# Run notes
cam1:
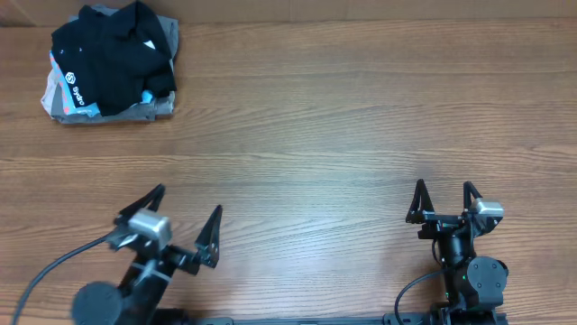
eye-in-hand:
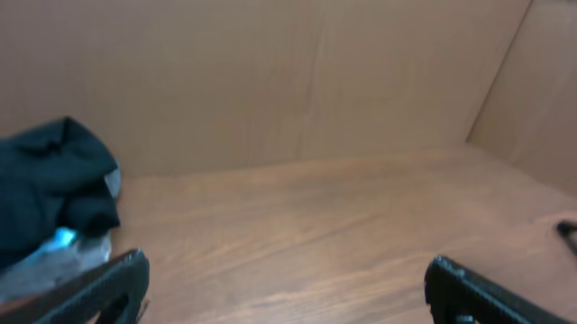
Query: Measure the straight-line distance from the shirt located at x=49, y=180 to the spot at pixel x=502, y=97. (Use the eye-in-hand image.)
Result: 46.8 inches
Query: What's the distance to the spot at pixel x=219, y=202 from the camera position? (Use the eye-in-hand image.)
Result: 24.1 inches
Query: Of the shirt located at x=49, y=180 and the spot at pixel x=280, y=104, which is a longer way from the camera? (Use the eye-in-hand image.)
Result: The spot at pixel x=280, y=104
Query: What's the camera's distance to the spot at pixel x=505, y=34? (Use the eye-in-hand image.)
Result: 34.4 inches
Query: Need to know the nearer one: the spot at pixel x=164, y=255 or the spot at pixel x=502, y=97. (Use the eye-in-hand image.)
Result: The spot at pixel x=164, y=255
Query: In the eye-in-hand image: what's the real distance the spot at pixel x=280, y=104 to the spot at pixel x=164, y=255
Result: 15.9 inches
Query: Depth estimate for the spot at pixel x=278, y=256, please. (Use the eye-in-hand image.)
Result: 19.8 inches
